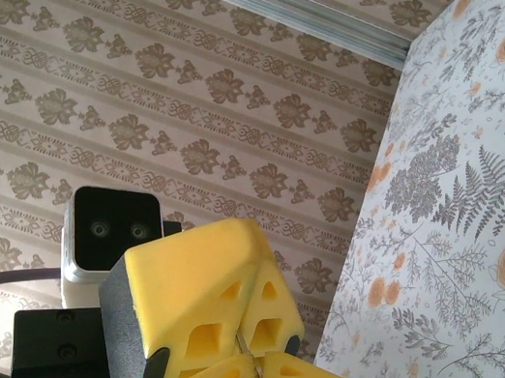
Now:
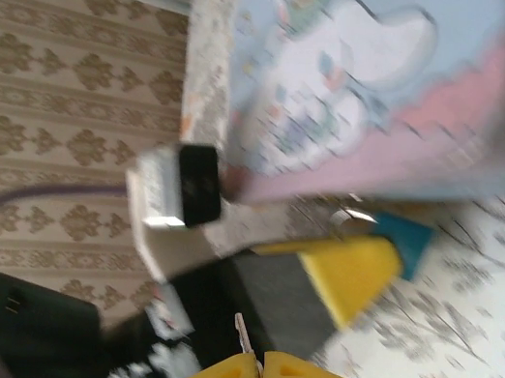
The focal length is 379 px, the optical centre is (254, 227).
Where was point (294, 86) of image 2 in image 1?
out of view
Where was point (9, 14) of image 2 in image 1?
[233, 53]
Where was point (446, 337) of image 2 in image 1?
out of view
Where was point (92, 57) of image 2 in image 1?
[293, 97]
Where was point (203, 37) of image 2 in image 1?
[424, 85]
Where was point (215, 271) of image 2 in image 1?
moved
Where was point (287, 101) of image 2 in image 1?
out of view
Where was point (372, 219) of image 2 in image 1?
out of view
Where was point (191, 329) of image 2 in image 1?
out of view
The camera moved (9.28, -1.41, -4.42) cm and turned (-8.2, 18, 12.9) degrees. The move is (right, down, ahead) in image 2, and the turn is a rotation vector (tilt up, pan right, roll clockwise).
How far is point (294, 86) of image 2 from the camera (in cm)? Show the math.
In image 1: out of view, so can't triangulate
Depth by eye ≈ 15.8 cm
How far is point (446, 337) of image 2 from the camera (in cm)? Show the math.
In image 1: out of view, so can't triangulate
Depth by eye ≈ 16.9 cm
